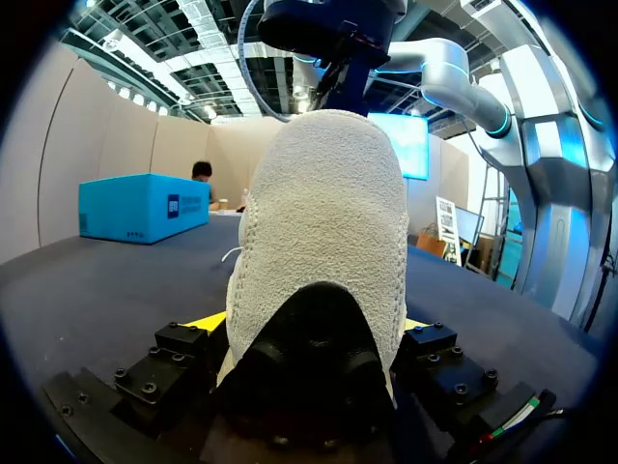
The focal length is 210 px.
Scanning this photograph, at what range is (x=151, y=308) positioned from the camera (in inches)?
5.32

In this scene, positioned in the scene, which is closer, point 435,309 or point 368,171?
point 368,171

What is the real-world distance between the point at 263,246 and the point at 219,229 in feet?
1.791

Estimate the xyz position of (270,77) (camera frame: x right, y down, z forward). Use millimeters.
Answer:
(-903, -3944, 3887)

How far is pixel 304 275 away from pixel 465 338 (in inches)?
6.77

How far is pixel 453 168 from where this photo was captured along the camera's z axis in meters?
2.156

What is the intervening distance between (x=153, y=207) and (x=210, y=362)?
1.269 feet

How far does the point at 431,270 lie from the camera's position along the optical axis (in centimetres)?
32.0

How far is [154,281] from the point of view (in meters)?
0.184

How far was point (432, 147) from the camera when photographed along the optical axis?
6.603ft

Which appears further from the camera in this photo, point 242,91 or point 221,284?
point 242,91

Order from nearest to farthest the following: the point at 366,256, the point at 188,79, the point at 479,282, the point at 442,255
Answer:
the point at 366,256 < the point at 479,282 < the point at 442,255 < the point at 188,79

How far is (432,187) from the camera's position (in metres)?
2.088

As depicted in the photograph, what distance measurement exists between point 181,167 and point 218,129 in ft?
2.384

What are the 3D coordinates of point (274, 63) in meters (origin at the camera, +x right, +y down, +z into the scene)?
(-0.727, -3.878, 3.302)

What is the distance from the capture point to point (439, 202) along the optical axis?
6.774 feet

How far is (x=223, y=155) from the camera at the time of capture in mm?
2334

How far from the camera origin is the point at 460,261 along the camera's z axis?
178.6 centimetres

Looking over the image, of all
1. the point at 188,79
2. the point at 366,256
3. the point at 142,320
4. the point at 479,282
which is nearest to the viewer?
the point at 366,256

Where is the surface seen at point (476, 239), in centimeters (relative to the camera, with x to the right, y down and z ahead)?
(193.4, 2.7, 174.4)

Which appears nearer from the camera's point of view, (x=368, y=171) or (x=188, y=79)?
(x=368, y=171)

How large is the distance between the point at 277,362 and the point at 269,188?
0.166 ft

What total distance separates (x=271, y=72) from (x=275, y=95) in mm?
855
